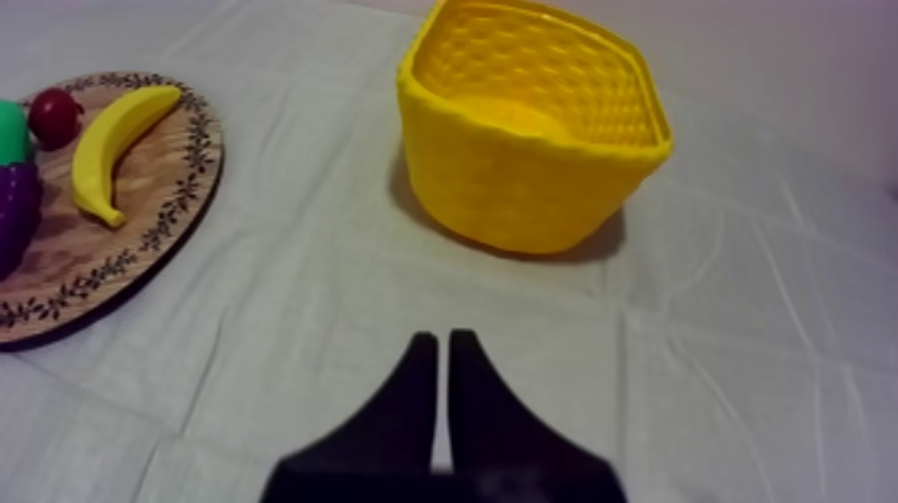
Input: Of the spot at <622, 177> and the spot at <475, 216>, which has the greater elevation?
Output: The spot at <622, 177>.
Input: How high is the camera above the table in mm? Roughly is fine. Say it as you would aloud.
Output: Two hundred sixty-one millimetres.
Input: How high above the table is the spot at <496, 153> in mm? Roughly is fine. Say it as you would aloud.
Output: Eighty-nine millimetres.
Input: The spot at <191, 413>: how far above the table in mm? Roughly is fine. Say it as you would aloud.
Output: Zero millimetres.
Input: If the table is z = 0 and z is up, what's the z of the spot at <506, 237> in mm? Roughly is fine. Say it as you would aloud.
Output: Twenty millimetres.
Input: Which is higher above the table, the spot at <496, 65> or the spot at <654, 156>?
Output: The spot at <654, 156>.
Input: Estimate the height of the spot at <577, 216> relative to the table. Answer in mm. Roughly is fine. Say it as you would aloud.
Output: Fifty millimetres.
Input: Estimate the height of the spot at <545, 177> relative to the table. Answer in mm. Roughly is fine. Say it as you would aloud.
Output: Eighty-one millimetres.
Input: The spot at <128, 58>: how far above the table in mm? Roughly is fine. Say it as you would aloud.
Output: Zero millimetres.
